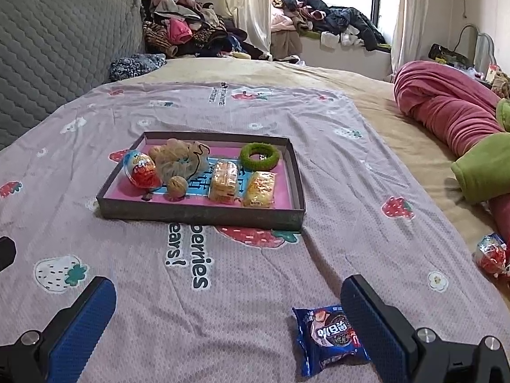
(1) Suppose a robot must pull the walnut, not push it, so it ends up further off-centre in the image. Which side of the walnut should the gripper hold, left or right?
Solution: left
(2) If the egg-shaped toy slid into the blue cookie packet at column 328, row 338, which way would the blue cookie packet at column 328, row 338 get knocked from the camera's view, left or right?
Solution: right
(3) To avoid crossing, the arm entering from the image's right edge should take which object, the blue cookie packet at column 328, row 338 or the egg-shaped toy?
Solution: the blue cookie packet
